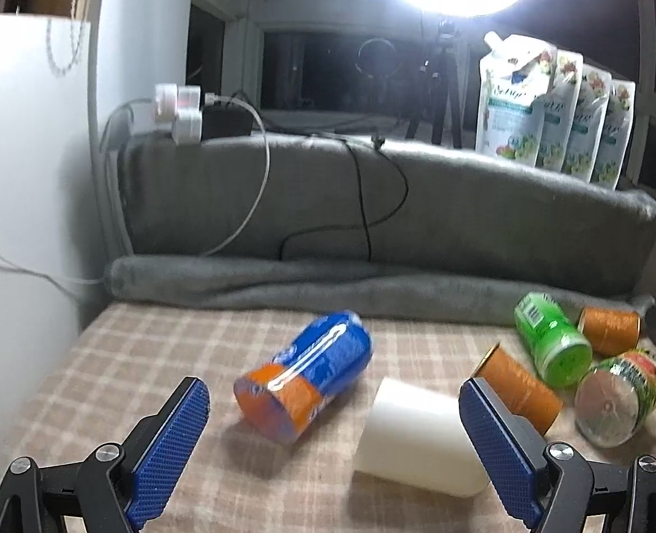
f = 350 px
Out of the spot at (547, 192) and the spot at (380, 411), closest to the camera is the spot at (380, 411).
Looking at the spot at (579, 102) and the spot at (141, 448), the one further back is the spot at (579, 102).
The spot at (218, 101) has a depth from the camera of three hundred ninety-nine millimetres.
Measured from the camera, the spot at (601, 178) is four hundred sixty-seven millimetres away.
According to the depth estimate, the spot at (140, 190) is four hundred four millimetres from the camera.
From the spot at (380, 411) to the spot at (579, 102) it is six hundred millimetres.
